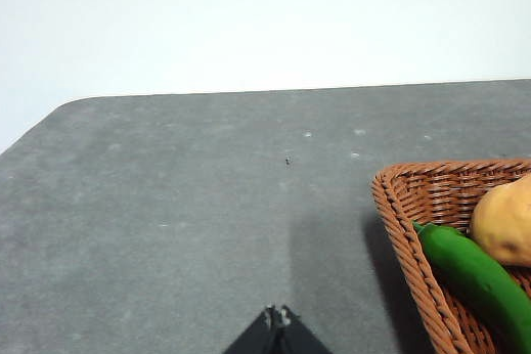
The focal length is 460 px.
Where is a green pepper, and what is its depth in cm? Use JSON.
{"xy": [468, 270], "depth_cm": 28.1}
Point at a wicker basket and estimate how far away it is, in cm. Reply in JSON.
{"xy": [425, 191], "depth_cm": 35.2}
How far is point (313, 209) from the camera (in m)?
0.425
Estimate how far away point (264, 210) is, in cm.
42.6
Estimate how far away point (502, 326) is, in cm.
25.4
